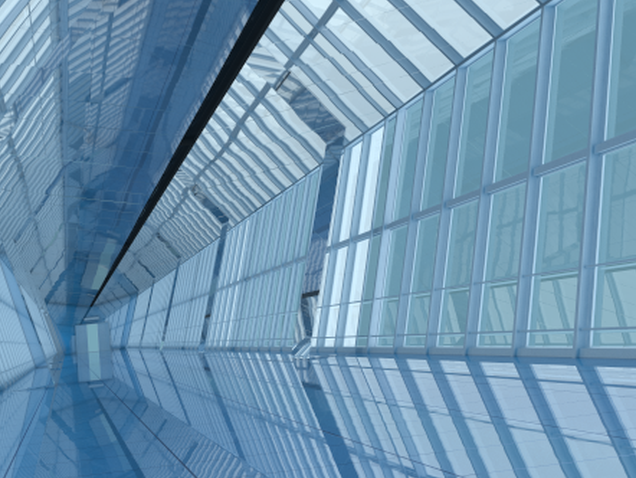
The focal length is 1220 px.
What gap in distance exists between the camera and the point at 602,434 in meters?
6.77

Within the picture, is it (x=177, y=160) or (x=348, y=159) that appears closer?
(x=177, y=160)

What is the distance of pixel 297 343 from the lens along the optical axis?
2619 centimetres

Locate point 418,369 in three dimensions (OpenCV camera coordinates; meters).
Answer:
(1.17, 1.45, 15.76)

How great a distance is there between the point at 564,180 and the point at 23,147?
1792cm

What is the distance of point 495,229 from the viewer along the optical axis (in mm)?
35291

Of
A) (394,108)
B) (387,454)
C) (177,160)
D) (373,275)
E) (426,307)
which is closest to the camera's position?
(387,454)

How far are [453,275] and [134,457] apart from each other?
28397mm

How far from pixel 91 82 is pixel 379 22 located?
12.9 feet

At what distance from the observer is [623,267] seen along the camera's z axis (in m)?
34.3

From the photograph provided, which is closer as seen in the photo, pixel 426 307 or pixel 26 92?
pixel 26 92

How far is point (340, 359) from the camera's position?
22414mm

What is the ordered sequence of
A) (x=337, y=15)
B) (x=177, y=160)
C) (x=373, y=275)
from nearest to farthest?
(x=337, y=15), (x=177, y=160), (x=373, y=275)

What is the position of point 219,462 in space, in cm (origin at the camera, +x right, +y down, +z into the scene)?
(-56, 117, 723)

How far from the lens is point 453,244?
36.5 metres

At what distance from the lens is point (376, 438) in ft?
25.3

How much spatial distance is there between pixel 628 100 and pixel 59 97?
77.5 feet

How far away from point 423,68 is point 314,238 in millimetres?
7374

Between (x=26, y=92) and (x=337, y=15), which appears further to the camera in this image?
(x=26, y=92)

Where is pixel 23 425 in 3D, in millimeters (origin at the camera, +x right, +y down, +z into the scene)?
(-2880, 1756, 12587)

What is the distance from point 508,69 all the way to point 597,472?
3355 centimetres

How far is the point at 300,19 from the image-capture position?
41.4ft

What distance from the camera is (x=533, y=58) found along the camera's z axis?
37827 mm
